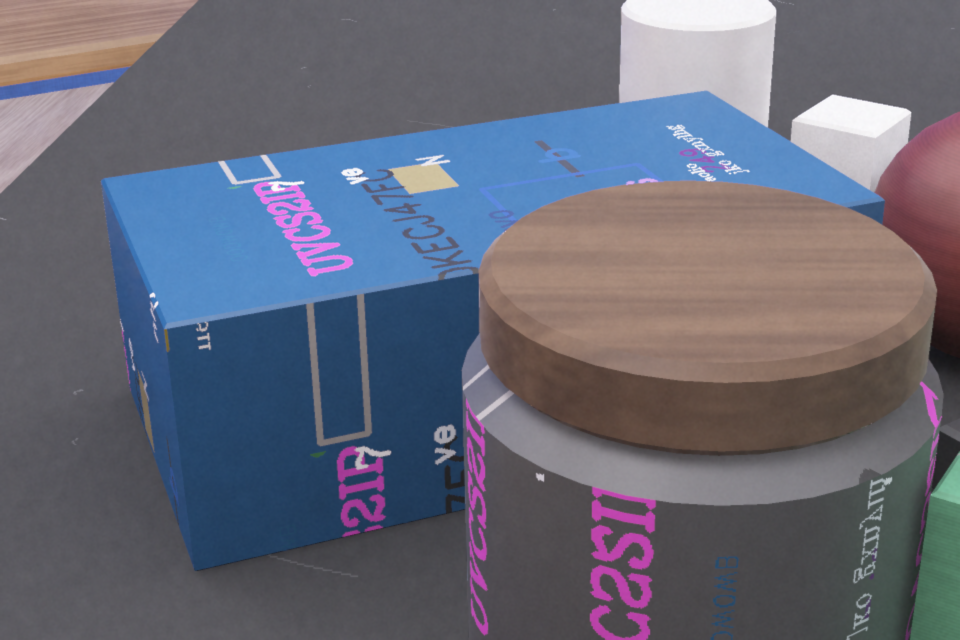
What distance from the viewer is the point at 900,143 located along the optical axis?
497mm

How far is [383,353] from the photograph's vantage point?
12.57 inches

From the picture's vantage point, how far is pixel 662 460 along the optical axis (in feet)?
0.708

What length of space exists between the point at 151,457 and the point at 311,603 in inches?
2.88

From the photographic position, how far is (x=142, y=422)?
380 mm

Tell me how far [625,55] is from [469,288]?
166 mm

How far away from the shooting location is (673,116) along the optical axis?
1.317 feet

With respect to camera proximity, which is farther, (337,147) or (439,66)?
(439,66)

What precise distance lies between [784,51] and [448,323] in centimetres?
37.3

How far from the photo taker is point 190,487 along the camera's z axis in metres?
0.316

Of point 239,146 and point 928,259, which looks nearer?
point 928,259

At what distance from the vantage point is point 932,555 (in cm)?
23.5

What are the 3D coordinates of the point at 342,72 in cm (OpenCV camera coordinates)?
(-5.7, -10.3, 63.4)

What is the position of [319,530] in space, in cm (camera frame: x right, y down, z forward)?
(-3.5, 4.6, 33.3)

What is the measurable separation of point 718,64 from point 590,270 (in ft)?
0.746

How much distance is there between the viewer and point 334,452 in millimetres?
326

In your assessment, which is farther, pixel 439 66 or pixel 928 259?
pixel 439 66
